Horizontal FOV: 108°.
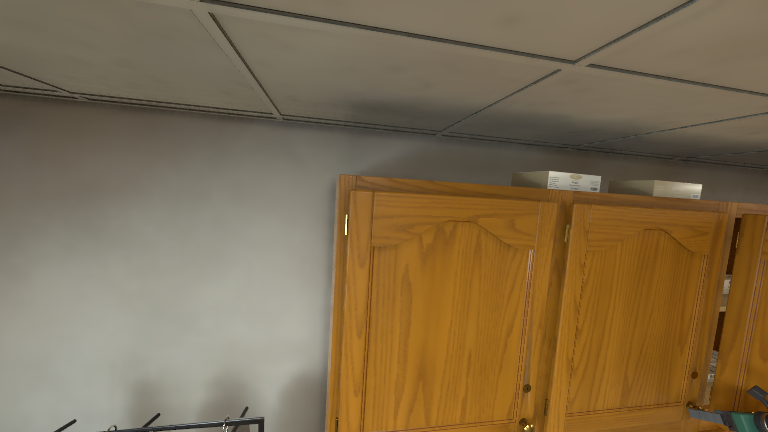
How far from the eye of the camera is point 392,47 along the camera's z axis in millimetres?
478

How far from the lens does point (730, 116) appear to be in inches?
28.29

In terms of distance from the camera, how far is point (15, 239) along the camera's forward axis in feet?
3.102

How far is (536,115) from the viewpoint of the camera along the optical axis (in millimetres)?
811

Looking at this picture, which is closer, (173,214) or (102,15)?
(102,15)

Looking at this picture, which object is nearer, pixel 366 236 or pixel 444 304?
pixel 366 236

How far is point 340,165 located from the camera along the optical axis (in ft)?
3.658

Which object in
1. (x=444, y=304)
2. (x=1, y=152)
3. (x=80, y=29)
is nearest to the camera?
(x=80, y=29)

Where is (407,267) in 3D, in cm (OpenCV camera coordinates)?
(5.9, 12.9, 70.7)

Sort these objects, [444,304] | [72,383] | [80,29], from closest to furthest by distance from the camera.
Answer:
1. [80,29]
2. [444,304]
3. [72,383]

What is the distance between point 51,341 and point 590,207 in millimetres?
1814

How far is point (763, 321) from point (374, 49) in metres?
1.326

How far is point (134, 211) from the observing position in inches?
39.41

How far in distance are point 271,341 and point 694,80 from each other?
141.9 cm

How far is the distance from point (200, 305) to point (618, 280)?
1.415 meters

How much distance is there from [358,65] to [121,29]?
0.399 meters

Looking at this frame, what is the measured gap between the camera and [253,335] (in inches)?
44.01

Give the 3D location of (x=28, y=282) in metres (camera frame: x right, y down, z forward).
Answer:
(-1.215, 0.227, 0.964)

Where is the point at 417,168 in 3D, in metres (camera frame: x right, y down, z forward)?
(0.139, -0.197, 1.173)

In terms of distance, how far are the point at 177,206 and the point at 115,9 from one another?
0.753m

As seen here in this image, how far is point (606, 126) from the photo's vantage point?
2.888ft

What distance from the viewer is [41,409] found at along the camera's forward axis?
1008 mm

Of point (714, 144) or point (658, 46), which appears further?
point (714, 144)
